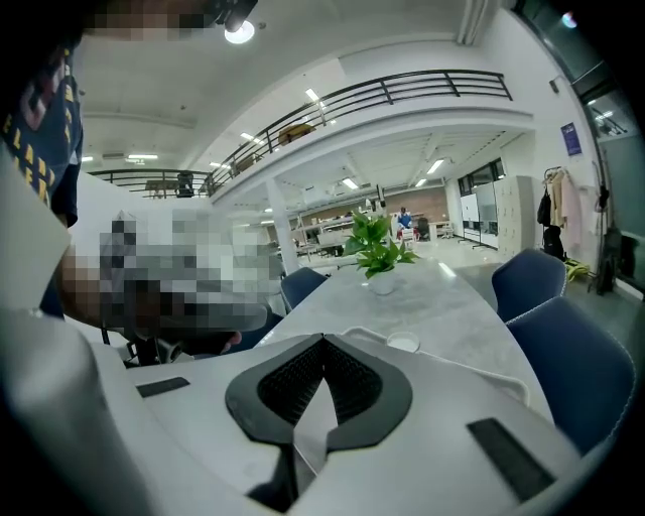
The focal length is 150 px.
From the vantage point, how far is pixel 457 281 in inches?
19.51

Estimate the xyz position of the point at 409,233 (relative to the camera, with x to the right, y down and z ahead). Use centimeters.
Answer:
(299.8, -91.8, 484.0)

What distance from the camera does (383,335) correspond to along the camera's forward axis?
36.2cm

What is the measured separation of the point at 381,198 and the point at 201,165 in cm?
780.5

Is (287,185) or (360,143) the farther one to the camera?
(287,185)

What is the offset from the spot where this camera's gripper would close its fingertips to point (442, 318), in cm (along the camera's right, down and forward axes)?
(33.7, 11.1, 23.4)

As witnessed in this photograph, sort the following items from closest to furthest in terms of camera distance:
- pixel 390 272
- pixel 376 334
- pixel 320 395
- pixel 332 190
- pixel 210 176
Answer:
pixel 320 395
pixel 376 334
pixel 390 272
pixel 332 190
pixel 210 176

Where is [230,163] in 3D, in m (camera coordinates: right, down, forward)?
(-2.687, -2.776, 3.571)

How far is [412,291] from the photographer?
535 mm

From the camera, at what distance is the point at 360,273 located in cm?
92.1

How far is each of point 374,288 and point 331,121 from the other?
346.2 centimetres

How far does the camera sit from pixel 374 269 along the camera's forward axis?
54.9 cm

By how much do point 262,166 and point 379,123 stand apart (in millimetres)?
2427

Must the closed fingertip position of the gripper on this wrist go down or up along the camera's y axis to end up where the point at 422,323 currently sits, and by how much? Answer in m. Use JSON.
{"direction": "down", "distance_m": 0.120}

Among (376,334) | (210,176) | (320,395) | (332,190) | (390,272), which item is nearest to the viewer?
(320,395)

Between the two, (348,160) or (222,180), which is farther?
(222,180)

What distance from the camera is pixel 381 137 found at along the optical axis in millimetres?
2058

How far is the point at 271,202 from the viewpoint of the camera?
3.131 m

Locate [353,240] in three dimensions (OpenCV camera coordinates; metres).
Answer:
(0.104, -0.067, 0.520)

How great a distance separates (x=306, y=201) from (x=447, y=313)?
2860 millimetres

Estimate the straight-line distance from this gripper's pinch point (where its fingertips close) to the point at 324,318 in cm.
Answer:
43.3

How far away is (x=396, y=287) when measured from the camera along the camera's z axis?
0.605 metres

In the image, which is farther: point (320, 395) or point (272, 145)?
point (272, 145)

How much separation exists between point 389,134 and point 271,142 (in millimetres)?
2595

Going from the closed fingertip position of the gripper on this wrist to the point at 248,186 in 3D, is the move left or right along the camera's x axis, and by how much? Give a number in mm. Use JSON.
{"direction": "left", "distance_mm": 1790}

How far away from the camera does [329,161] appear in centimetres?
294.5

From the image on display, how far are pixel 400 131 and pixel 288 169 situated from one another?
7.085 ft
